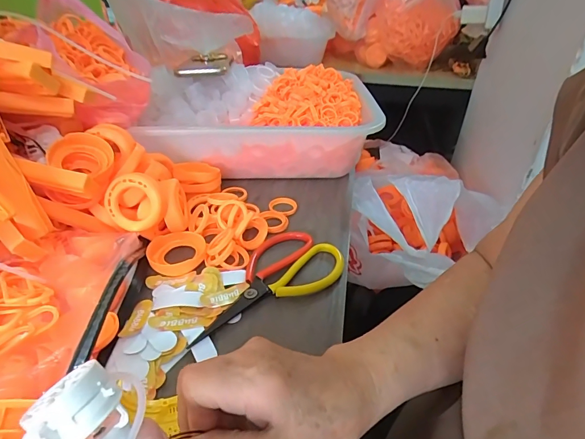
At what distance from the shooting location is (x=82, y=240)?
1.207 ft

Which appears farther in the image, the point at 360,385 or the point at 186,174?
the point at 186,174

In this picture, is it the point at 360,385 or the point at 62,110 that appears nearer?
the point at 360,385

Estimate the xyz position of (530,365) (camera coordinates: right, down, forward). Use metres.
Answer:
(0.112, 0.069, 0.181)

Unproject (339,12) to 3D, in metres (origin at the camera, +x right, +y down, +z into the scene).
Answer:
(0.123, -0.546, 1.016)

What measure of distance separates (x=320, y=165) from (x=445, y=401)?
329 millimetres

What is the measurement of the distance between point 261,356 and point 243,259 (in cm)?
19.9

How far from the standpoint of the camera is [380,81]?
1036 millimetres

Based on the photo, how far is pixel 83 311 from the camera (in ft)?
0.985

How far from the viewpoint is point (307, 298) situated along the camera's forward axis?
36.2 cm

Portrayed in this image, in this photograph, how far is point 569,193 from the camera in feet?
0.624

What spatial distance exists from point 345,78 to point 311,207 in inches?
10.41

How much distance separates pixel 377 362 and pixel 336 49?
3.327ft

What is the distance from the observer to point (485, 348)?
196 millimetres

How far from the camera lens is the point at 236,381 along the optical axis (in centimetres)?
19.4

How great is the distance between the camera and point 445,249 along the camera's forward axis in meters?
0.798

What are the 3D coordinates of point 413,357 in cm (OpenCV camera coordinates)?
(7.8, 8.9, 24.8)

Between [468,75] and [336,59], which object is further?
[336,59]

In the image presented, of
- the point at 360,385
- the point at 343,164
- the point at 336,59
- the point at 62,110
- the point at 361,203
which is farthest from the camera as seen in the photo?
the point at 336,59

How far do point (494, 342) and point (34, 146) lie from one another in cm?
43.8

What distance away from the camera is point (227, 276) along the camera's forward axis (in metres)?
0.384

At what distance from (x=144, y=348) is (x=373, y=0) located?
1.034 metres

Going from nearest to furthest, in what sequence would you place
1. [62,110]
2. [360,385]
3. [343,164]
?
[360,385] < [62,110] < [343,164]
